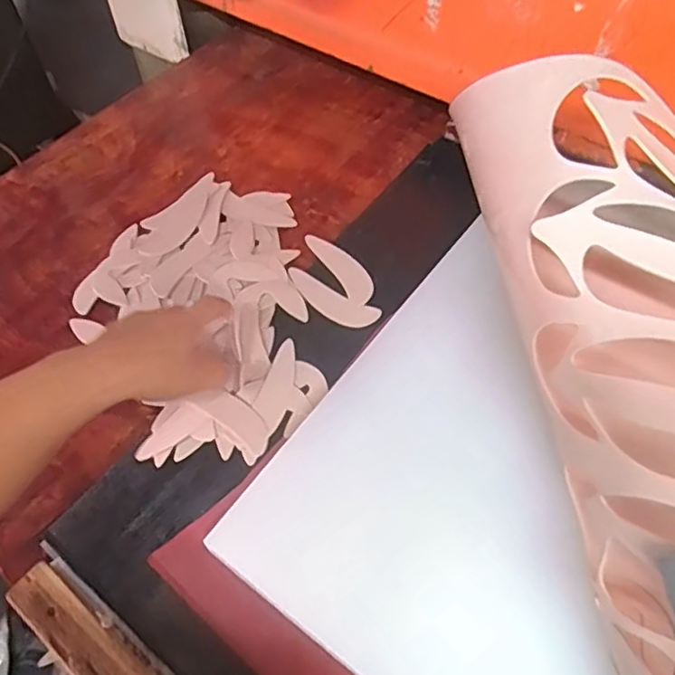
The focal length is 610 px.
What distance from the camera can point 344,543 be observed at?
0.463 m

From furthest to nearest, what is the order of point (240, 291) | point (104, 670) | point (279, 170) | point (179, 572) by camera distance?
point (279, 170)
point (240, 291)
point (179, 572)
point (104, 670)

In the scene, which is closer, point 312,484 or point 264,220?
point 312,484

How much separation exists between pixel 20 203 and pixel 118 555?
437 mm

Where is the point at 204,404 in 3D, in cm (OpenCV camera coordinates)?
(-11.2, 5.7, 51.4)

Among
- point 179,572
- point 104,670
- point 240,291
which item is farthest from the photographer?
point 240,291

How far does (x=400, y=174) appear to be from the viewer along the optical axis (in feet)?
2.243

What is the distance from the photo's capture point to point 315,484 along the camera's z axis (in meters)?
0.474

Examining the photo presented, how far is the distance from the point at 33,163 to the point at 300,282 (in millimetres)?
386

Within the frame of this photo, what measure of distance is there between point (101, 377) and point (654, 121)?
1.276 feet

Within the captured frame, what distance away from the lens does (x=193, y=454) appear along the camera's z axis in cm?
50.6

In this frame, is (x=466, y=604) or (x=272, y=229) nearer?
(x=466, y=604)

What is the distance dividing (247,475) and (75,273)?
30.1cm

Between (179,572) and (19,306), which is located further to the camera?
(19,306)

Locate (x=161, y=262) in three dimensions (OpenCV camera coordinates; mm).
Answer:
(-177, -75, 616)

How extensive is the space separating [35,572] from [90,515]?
56 mm

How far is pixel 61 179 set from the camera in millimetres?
712

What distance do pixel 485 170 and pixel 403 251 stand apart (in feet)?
0.493

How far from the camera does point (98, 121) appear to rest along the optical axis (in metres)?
0.779

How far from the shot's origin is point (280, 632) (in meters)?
0.432

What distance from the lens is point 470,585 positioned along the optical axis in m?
0.436

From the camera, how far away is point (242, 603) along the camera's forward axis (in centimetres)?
44.2

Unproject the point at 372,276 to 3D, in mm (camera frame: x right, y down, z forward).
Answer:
(34, -59, 596)
